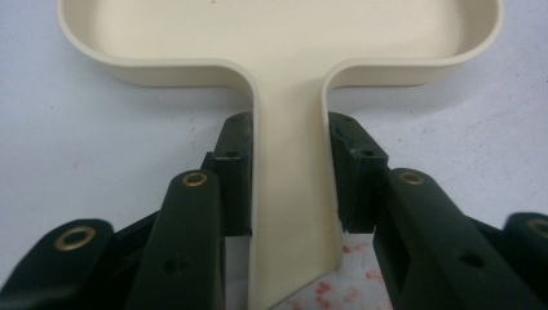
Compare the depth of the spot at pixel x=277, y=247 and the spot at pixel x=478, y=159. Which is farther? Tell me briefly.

The spot at pixel x=478, y=159 is the more distant one.

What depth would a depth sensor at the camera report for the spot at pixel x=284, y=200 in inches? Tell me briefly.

Approximately 3.8 in.

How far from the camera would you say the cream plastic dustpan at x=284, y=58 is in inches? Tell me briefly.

It's roughly 4.5 in from the lens.

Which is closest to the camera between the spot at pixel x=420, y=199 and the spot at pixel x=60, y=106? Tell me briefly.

Going with the spot at pixel x=420, y=199.

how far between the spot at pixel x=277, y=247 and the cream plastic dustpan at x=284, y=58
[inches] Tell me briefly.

It comes to 2.9 in.

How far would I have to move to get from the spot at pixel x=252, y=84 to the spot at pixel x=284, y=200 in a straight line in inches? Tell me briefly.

Approximately 1.6 in.

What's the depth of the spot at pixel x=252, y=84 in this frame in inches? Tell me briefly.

Around 3.7 in.

